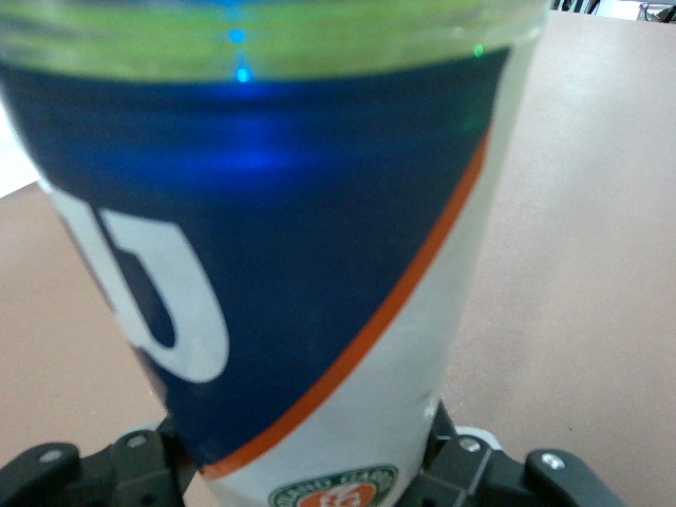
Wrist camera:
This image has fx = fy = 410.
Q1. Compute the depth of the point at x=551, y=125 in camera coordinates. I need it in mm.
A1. 499mm

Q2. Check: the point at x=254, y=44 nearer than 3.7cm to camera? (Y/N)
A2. N

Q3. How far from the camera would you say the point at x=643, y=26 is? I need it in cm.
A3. 85.8cm

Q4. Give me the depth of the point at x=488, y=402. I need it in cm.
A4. 22.9cm

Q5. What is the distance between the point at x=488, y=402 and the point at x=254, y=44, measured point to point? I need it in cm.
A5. 22.1cm

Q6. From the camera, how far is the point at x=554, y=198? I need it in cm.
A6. 38.1cm

